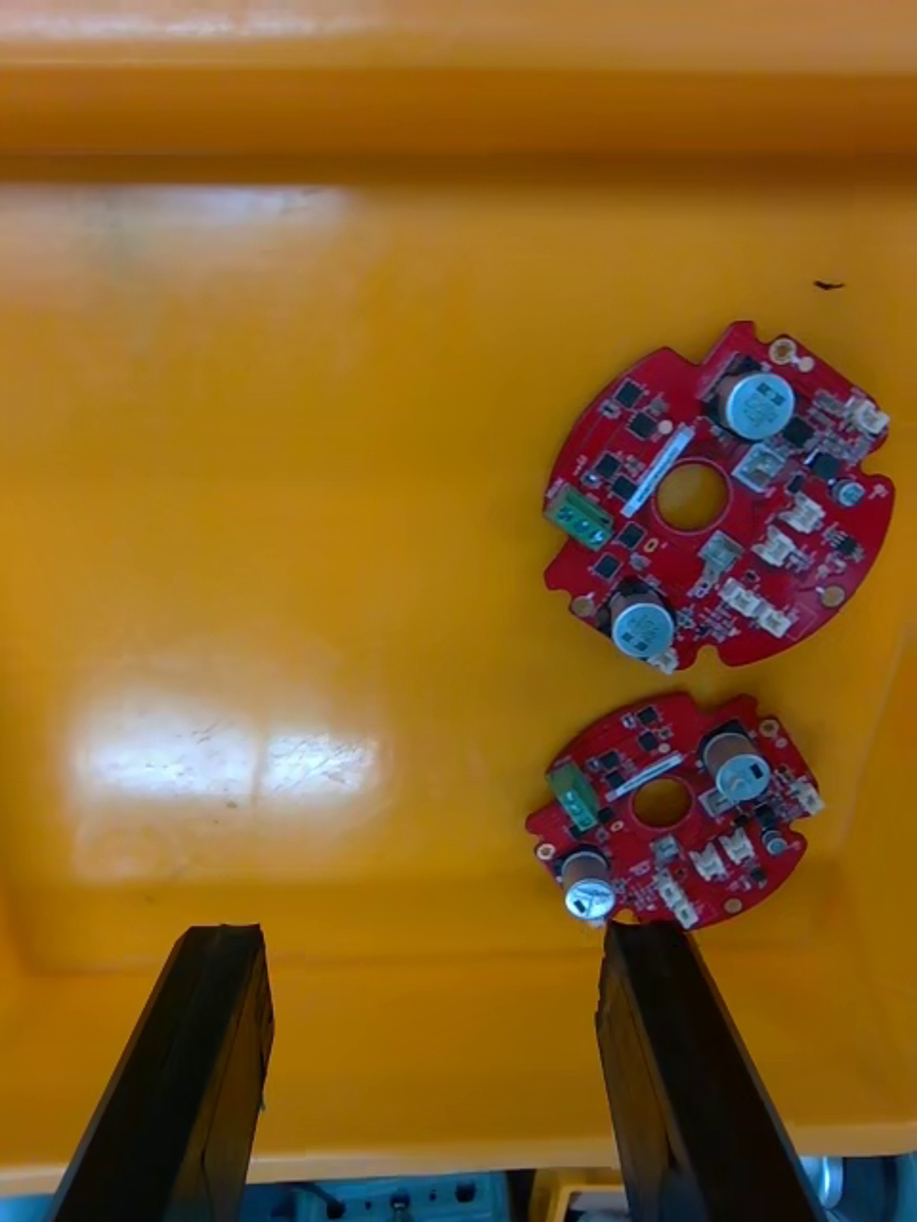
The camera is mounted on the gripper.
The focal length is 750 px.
Query: Give me the longest visible dimension of the green terminal block located at (572, 510). Reply in plain English.
Result: Approximately 1.8 centimetres.
Query: Of the silver capacitor located at (734, 766) and the green terminal block located at (572, 510), which lies nearer to the camera? Reply in plain English.
Result: The green terminal block is the nearer one.
Query: Guess how far the circuit board located at (793, 527) is from the lens. Reply in plain English.
Result: About 19.7 centimetres from the camera.
Query: Distance of the silver capacitor located at (734, 766) relative to the green terminal block located at (572, 510)? Reply in plain English.
Result: That's roughly 9.6 centimetres.
